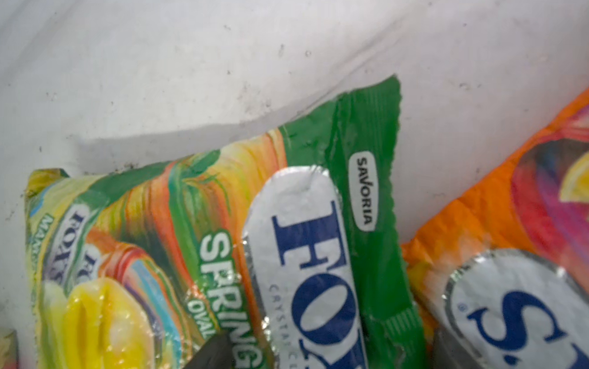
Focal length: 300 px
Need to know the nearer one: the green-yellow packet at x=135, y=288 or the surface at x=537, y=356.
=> surface at x=537, y=356
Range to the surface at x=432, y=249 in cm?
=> 8.7
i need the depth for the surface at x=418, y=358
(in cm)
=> 8.4
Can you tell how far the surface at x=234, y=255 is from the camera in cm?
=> 8.9
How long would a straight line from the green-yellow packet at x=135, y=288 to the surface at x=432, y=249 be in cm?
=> 9.2
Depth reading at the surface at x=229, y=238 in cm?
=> 8.9
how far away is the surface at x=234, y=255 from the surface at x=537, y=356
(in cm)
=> 8.6
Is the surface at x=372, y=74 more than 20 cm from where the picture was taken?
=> No
